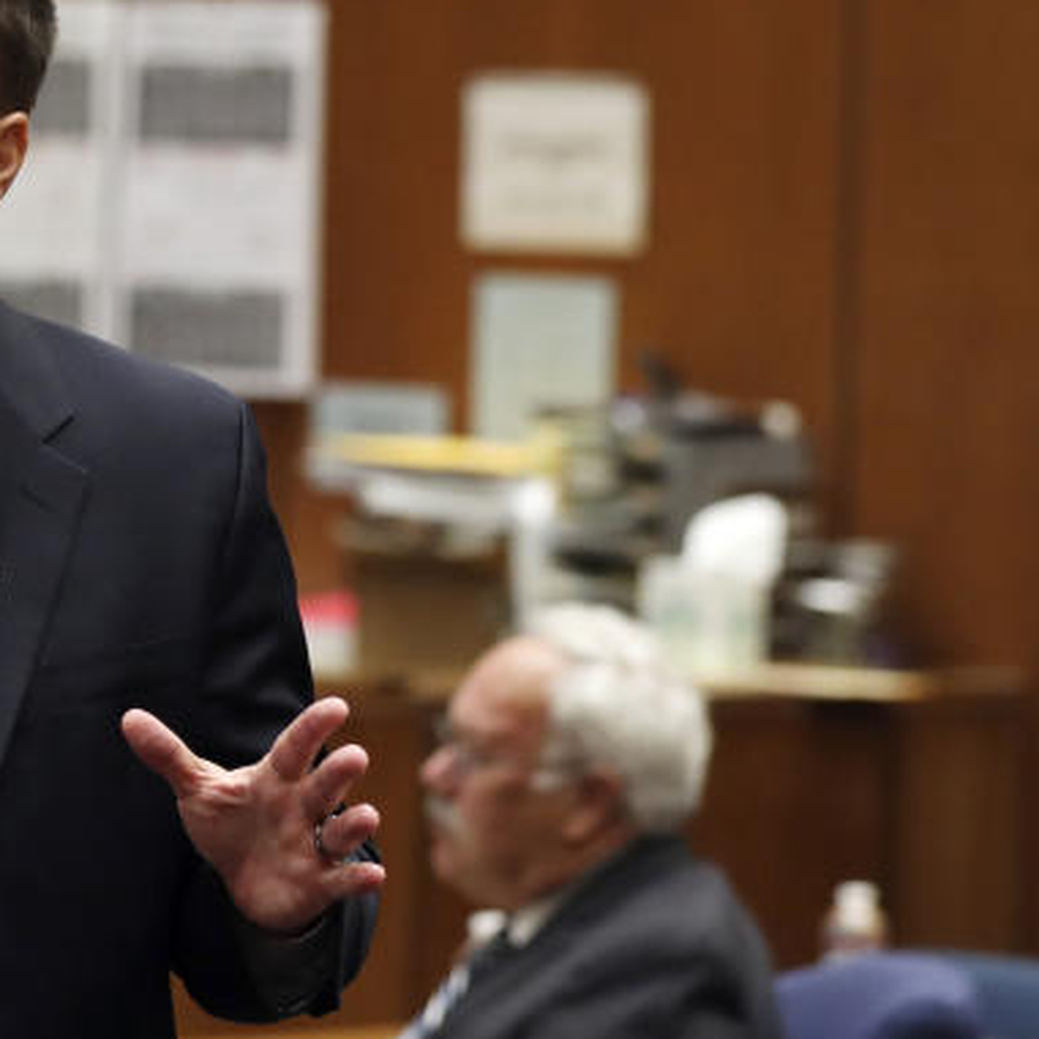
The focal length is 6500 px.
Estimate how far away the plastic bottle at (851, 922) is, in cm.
894.5
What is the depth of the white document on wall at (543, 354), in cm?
1165.6
